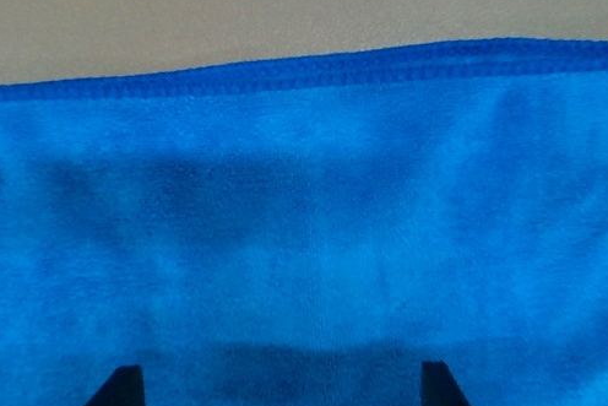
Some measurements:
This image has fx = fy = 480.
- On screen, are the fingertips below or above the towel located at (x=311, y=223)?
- The fingertips appear below the towel located at (x=311, y=223) in the image.
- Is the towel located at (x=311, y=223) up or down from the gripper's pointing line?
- Move the gripper up.
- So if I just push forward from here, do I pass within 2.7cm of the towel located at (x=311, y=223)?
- no
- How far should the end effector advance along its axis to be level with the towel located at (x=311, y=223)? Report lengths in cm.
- 0.7cm ahead.
